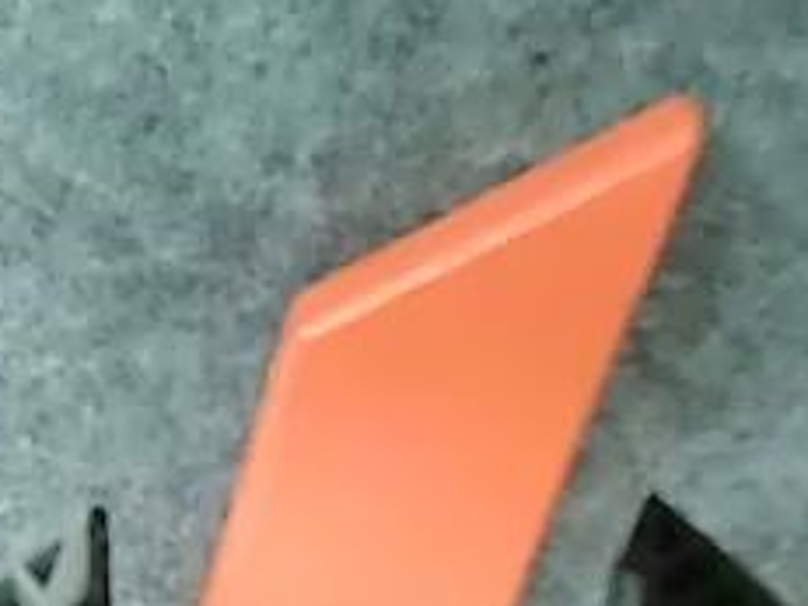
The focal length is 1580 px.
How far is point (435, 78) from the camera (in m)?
0.125
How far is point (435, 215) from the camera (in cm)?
12.9
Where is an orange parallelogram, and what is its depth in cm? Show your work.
Position in the image: (435, 376)
Edge pixels: (269, 378), (553, 496)
Size in pixels = √((553 − 269)² + (496 − 378)²) = 308 px
Actual size ≈ 2.5 cm
Depth = focal length × actual size / size in pixels = 1580 × 2.5 / 308 = 12.8 cm
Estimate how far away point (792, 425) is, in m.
0.136
